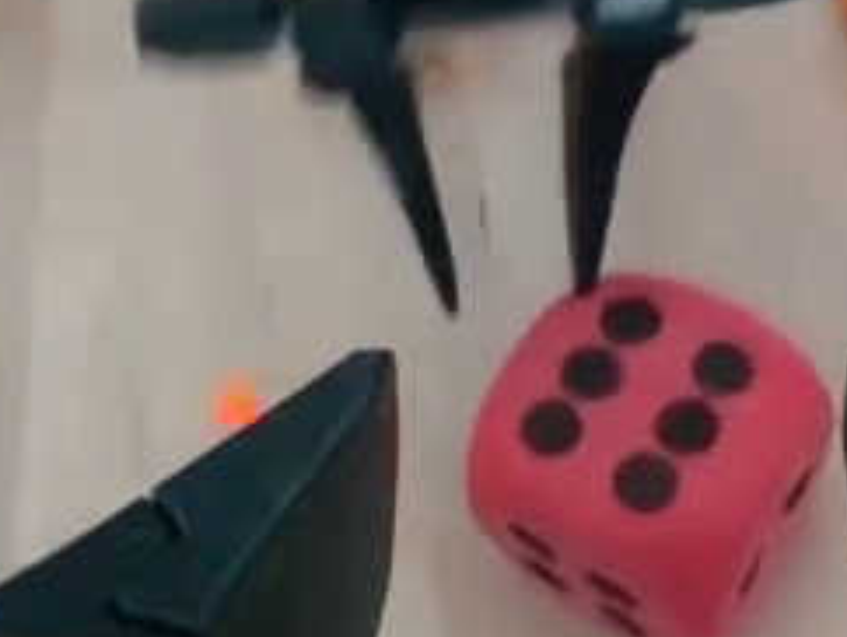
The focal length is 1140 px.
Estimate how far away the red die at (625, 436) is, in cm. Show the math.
Real span ≈ 8.6 cm
Edge pixels: (503, 365), (784, 529)
Apparent span = √((784 − 503)² + (529 − 365)²) = 325 px
Distance = focal length × real span ÷ apparent span = 1140 × 8.6 ÷ 325 = 30.2 cm
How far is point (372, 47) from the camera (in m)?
0.29
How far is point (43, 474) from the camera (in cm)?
40.7
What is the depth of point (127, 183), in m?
0.49
